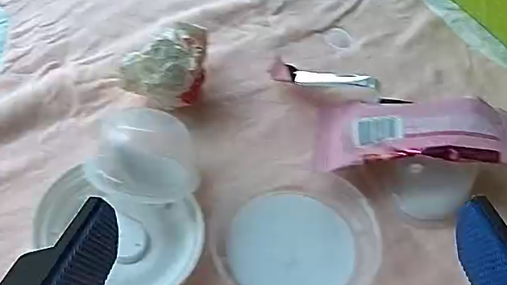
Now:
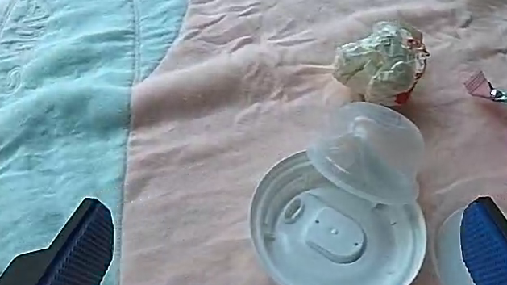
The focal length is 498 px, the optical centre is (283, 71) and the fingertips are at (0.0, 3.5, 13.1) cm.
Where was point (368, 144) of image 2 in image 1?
[126, 148]
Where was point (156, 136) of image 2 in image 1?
out of view
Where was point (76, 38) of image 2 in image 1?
out of view
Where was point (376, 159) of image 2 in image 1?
[136, 162]
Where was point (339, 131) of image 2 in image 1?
[103, 139]
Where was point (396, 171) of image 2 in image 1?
[164, 170]
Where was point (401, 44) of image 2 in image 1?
[174, 45]
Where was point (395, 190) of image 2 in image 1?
[162, 188]
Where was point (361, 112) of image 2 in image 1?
[123, 119]
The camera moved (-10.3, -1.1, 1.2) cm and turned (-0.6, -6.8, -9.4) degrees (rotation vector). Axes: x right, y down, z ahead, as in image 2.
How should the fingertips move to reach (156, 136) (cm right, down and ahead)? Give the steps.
Match in image 1: out of view, so can't triangulate
Estimated depth: about 28.8 cm
Right of the camera: about -7.5 cm
Down from the camera: about 3.8 cm
From the fingertips = (right, down, depth) - fingertips = (-7.5, 3.8, 28.8) - (0.0, 3.5, 13.1) = (-7.5, 0.3, 15.7) cm
Would closing now pinch that exact spot? no
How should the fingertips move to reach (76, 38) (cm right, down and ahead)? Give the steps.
Match in image 1: out of view, so can't triangulate
Estimated depth: about 32.6 cm
Right of the camera: about -14.5 cm
Down from the camera: about -2.3 cm
From the fingertips = (right, down, depth) - fingertips = (-14.5, -2.3, 32.6) - (0.0, 3.5, 13.1) = (-14.5, -5.8, 19.5) cm
Would closing now pinch that exact spot? no
